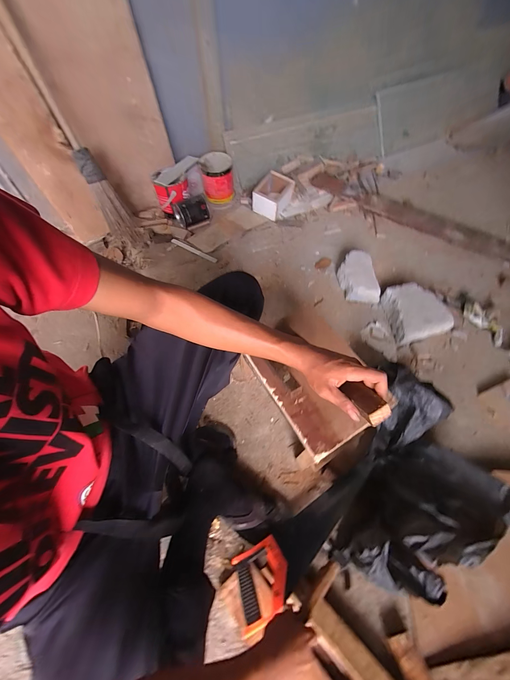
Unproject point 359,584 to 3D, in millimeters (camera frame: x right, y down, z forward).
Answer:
(231, 540, 583)

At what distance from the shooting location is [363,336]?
90.6 centimetres

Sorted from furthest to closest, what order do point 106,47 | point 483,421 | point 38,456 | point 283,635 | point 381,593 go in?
point 106,47
point 483,421
point 381,593
point 283,635
point 38,456

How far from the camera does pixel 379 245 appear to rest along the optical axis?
113.9 cm

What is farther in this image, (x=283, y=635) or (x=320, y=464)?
(x=320, y=464)

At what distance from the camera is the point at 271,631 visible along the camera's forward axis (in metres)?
0.42

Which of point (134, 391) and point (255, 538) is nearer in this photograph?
point (134, 391)

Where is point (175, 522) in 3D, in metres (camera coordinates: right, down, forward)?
(-0.136, 0.313, 0.452)

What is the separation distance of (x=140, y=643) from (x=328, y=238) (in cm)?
127.4

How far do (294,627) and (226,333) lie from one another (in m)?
0.50

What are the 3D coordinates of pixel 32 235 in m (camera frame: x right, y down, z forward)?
(-0.200, -0.094, 0.238)

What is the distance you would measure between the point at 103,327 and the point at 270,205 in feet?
2.77

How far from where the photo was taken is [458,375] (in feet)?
2.75

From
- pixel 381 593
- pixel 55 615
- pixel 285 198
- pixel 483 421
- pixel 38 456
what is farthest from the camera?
pixel 285 198

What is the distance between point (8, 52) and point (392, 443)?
5.120ft

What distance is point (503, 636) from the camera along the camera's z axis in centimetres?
53.0

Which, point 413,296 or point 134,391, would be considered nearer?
point 134,391

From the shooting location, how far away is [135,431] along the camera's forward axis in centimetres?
42.3

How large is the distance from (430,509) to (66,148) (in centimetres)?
152.7

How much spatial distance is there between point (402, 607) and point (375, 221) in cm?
128.5

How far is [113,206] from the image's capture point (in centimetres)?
105.0

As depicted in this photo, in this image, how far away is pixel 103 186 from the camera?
98.8 centimetres

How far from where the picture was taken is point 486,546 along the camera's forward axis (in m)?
0.50
